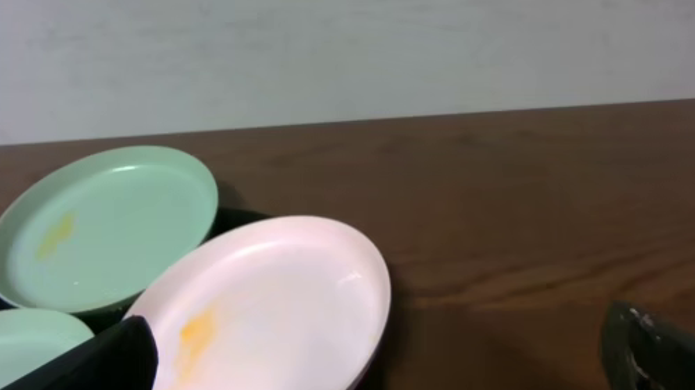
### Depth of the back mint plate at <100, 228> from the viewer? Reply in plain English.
Roughly 40.4 centimeters from the viewpoint.

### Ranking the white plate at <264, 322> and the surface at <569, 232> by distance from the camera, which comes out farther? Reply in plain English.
That would be the surface at <569, 232>.

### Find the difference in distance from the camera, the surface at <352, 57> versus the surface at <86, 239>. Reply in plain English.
The gap is 16.4 centimeters.

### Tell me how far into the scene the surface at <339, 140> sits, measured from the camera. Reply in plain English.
Estimated at 57.1 centimeters.

